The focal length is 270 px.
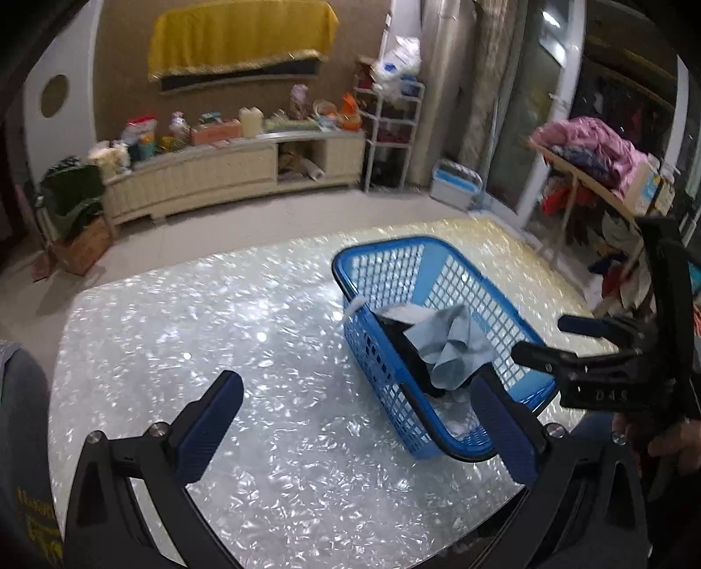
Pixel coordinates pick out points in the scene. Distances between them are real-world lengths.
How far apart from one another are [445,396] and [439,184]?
1841mm

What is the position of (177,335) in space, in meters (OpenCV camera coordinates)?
(-0.278, 0.066, 0.352)

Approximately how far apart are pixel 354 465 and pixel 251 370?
7.24 inches

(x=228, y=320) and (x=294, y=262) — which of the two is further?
(x=294, y=262)

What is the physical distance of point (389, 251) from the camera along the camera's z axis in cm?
35.5

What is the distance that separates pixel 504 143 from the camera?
175.0 centimetres

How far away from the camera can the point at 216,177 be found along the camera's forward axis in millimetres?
1321

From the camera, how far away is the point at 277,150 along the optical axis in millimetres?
1399

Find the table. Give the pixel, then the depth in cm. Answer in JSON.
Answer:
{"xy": [197, 328], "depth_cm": 36.8}

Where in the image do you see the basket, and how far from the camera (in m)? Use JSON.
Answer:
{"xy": [382, 247], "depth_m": 0.346}

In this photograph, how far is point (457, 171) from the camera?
5.993ft

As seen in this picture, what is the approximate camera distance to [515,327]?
11.00 inches

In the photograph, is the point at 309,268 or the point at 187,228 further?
the point at 187,228

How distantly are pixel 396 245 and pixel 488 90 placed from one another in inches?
78.71

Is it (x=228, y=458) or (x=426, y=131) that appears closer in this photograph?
(x=228, y=458)

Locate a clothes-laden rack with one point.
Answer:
(587,149)

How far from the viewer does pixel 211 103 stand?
120.8cm

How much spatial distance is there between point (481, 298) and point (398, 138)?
1.791 metres

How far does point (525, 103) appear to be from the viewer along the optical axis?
144.9cm

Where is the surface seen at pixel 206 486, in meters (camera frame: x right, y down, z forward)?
(-0.171, 0.224, 0.213)
